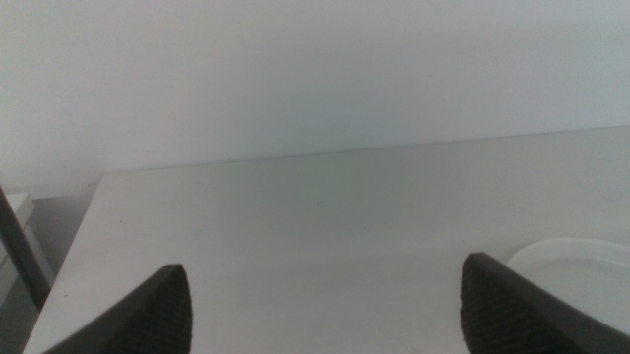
Is the dark rod @ (37, 285) positioned to the left or right of the gripper in this frame?
Left.
how far ahead along the gripper direction is the dark rod @ (37, 285)
Round it.
11 inches.
